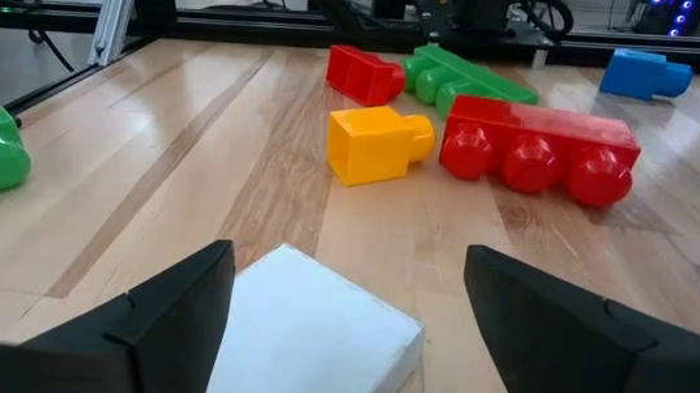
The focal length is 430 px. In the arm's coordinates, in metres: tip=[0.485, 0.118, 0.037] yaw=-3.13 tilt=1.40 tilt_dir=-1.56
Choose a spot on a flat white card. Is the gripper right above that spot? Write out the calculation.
Flat white card: pixel (301, 341)
Spot straight below the gripper: (347, 341)
Error right in the image ≈ -0.013 m
Error up in the image ≈ -0.001 m
Image right, in the arm's axes = (cos(yaw), sin(yaw)) = (cos(-3.13), sin(-3.13)) = (-1.000, -0.012)
Image up, in the arm's axes = (-sin(yaw), cos(yaw)) = (0.012, -1.000)
Move = error right × image right + error up × image up = -0.013 × (-1.000, -0.012) + (-0.001) × (0.012, -1.000) = (0.013, 0.001) m
Target = tip + move = (0.485, 0.118) + (0.013, 0.001) = (0.498, 0.119) m
Distance to move = √(0.013² + 0.001²) = 0.013 m
Lined up (within 0.02 m)? 0.013 < 0.02, so yes
